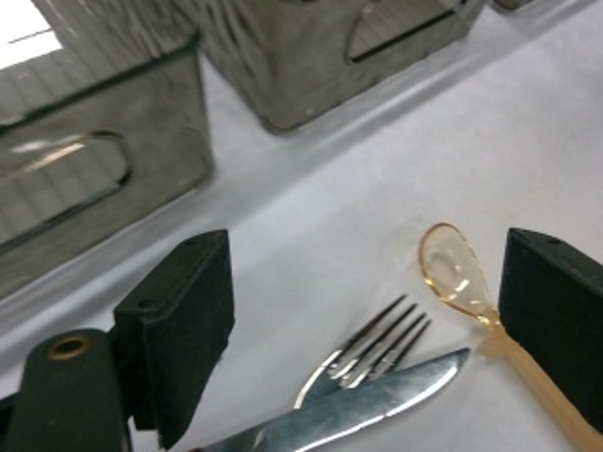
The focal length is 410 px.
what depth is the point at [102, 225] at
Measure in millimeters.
159 millimeters, roughly.
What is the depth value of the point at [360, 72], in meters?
I'd say 0.195 meters.
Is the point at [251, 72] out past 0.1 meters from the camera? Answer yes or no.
yes
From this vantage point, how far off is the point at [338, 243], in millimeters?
The camera is 182 millimeters from the point at [338, 243].
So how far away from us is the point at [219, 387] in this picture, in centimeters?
Roughly 15.5 centimeters from the viewpoint.
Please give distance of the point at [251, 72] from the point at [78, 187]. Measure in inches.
It's about 3.4 inches.
